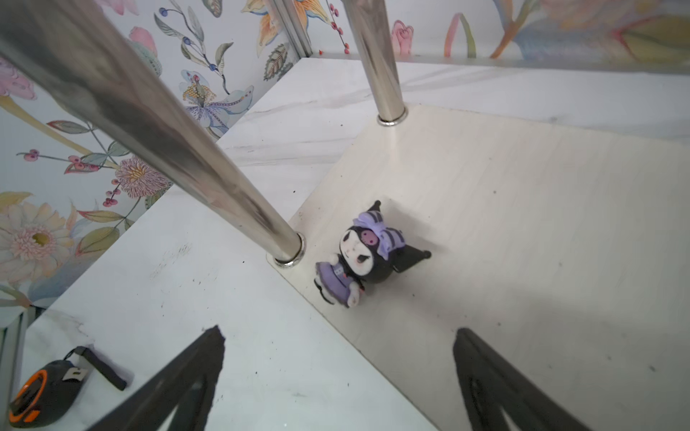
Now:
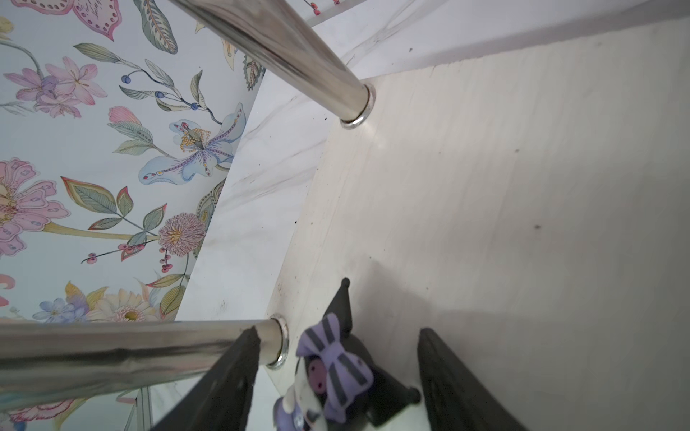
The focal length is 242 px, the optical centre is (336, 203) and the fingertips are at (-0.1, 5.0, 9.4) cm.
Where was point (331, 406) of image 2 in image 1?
[383, 249]
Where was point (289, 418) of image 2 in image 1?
[330, 270]
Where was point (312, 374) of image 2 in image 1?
[364, 237]
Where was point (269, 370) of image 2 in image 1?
[279, 267]
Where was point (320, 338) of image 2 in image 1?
[368, 218]
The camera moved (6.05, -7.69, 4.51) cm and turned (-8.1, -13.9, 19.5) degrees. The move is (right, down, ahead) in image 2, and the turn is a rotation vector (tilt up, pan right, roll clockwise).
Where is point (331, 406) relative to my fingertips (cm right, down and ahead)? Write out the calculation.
In image 1: (383, 249)
Lens distortion: small
Corrected for the turn = (383, 249) rotated by (8.1, 13.9, -19.5) degrees = (454, 187)
Parallax in y = 187 - 406 = -219 px
Pixels from centre = 187 - 203 = -16 px
Depth = (focal length * move down - pixels from centre * move ahead) / parallax = (242 * (-7.69) - (-16) * 4.51) / (-219) = (-1860.98 - (-72.16)) / (-219) = -1788.82 / (-219) = 8.2 cm
Right of the camera ~ -0.1 cm
Down from the camera ~ 6.5 cm
From the fingertips = (right, down, depth) - fingertips = (-0.1, 6.5, 8.2) - (-0.1, 5.0, 9.4) = (0.0, 1.5, -1.2) cm
Between the fingers? yes
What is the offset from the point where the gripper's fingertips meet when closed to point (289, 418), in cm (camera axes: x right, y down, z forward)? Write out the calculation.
In image 1: (330, 270)
Lens distortion: small
Corrected for the turn = (330, 270) rotated by (8.1, 13.9, -19.5) degrees = (405, 225)
Parallax in y = 225 - 418 = -193 px
Pixels from centre = 225 - 203 = 22 px
Depth = (focal length * move down - pixels from centre * move ahead) / parallax = (242 * (-7.69) - 22 * 4.51) / (-193) = (-1860.98 - 99.22) / (-193) = -1960.2 / (-193) = 10.2 cm
Right of the camera ~ -2.0 cm
Down from the camera ~ 8.5 cm
From the fingertips = (right, down, depth) - fingertips = (-2.0, 8.5, 10.2) - (-0.1, 5.0, 9.4) = (-1.9, 3.5, 0.8) cm
Between the fingers? no
